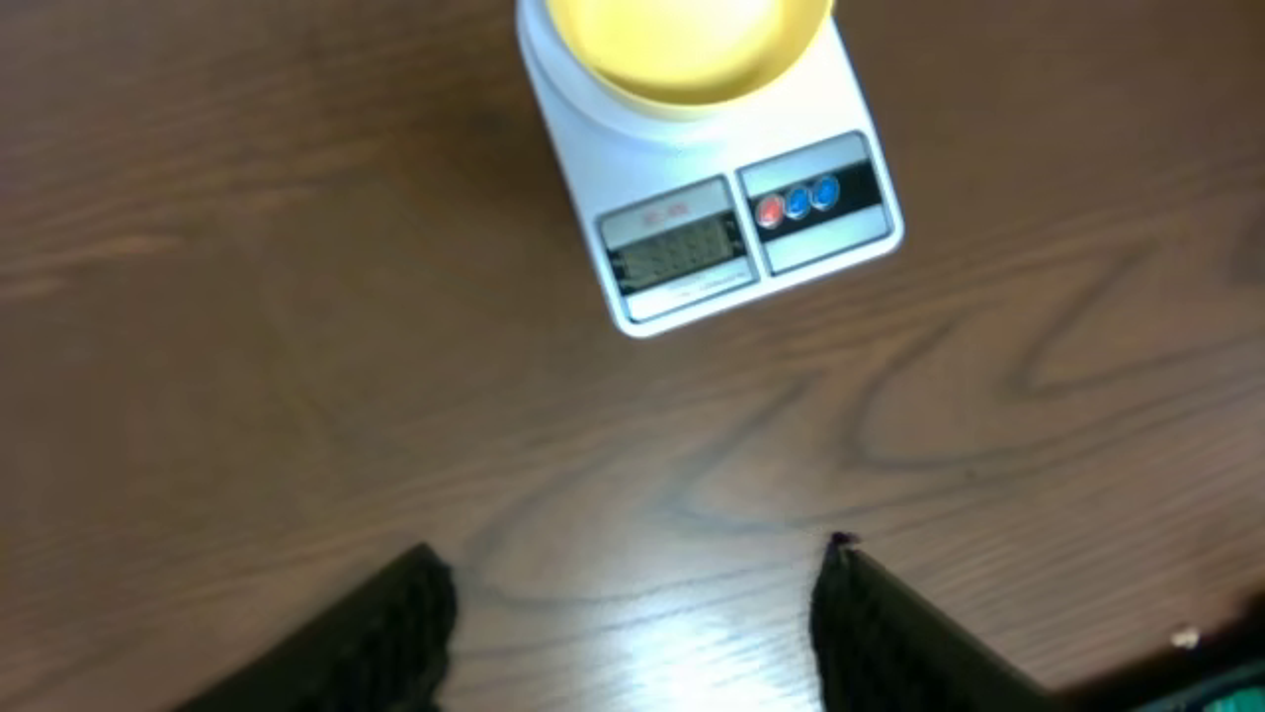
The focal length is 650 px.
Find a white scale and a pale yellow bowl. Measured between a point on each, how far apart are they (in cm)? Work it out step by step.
White scale: pixel (736, 204), depth: about 31.4 cm
Pale yellow bowl: pixel (682, 56), depth: about 29.4 cm
Offset in the image plane: about 6.9 cm
Depth offset = 31.4 - 29.4 = 2.0 cm
Total distance = sqrt(offset in the image plane^2 + depth offset^2) = sqrt(6.9^2 + 2.0^2) = 7.2 cm
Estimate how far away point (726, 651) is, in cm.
32.3
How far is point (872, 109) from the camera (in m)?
0.339
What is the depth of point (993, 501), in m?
0.330
